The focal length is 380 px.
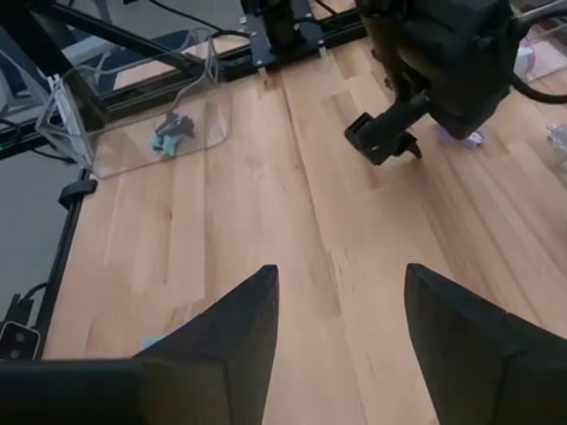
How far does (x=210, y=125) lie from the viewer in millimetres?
612

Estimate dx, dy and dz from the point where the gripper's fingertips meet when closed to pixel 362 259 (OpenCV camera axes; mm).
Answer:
(64, 29, 285)

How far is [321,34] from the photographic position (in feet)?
2.14

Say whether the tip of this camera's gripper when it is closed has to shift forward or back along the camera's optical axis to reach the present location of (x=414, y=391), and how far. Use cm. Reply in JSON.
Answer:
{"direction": "forward", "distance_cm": 19.6}

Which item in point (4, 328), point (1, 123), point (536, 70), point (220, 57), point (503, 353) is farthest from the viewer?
point (1, 123)

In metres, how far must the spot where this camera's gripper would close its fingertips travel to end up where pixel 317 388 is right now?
0.26

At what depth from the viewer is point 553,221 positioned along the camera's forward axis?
354 millimetres

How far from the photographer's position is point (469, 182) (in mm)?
409

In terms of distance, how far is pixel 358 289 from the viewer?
0.37 m

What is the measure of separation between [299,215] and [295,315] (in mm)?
125

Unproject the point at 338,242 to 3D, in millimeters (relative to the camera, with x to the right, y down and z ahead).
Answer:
(60, 33, 413)

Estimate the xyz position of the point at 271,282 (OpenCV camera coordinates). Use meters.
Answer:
(-0.003, 0.017, 0.093)

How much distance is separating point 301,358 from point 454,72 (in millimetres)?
267

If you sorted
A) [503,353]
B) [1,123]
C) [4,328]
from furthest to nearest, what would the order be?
1. [1,123]
2. [4,328]
3. [503,353]

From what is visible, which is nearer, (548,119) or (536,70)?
(548,119)

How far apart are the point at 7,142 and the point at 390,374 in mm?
788

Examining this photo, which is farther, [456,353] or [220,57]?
[220,57]

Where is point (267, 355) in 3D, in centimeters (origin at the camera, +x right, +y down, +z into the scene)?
(-0.3, 3.2, 8.7)

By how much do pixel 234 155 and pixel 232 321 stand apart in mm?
499

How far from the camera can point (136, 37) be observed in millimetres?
618

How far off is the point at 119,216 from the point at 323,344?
348 millimetres

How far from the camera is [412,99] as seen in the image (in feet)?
1.14

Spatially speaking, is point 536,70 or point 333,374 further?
point 536,70

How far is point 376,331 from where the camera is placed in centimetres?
34.3

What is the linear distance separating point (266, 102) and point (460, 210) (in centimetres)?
35.5

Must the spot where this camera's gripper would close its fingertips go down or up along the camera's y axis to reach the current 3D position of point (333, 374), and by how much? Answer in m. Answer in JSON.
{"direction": "down", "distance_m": 0.123}

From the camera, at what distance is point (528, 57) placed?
45.6cm
